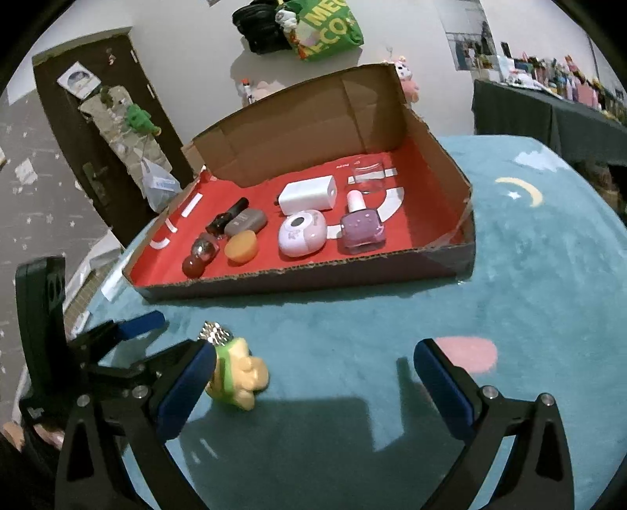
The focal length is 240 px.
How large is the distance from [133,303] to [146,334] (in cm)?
10.9

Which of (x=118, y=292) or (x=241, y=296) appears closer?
(x=241, y=296)

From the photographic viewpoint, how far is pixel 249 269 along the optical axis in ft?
0.772

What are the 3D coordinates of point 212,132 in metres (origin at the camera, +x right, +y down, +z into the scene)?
(-0.175, -0.242, 0.337)

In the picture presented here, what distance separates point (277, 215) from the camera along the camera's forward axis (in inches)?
11.34

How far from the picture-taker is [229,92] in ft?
3.441

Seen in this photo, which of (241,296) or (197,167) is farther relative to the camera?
(197,167)

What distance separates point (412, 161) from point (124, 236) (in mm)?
1284

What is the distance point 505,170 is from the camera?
210 mm

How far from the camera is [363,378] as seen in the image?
0.130m

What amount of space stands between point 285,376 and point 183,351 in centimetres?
7.2

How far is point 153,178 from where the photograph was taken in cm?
100.3

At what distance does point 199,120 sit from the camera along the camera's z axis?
1196 mm

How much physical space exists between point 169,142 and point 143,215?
56.3 centimetres

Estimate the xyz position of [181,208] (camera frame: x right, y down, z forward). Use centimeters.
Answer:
(-21.4, -10.2, 33.5)

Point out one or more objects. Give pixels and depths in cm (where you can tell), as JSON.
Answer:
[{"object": "green toy", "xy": [237, 377], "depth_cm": 12.9}, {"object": "bench", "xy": [529, 275]}]

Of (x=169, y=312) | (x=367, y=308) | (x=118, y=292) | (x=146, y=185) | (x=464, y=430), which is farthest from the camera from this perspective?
(x=146, y=185)

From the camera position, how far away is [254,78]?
38.42 inches
